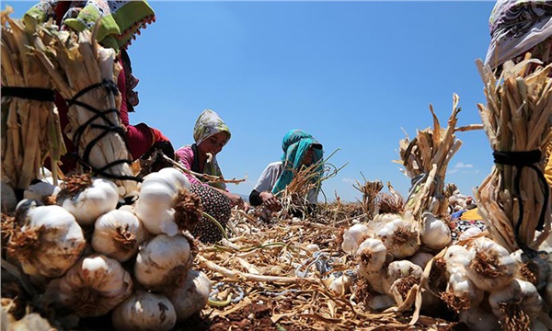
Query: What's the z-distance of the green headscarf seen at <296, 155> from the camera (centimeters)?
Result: Around 397.3 centimeters.
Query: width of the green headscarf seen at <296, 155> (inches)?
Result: 12.8 inches, roughly.
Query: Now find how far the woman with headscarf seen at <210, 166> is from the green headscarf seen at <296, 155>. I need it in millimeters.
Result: 1041 millimeters or so.
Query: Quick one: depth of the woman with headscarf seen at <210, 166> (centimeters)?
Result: That's 306.8 centimeters.
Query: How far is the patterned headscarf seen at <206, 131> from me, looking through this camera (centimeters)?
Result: Close to 304.3 centimeters.
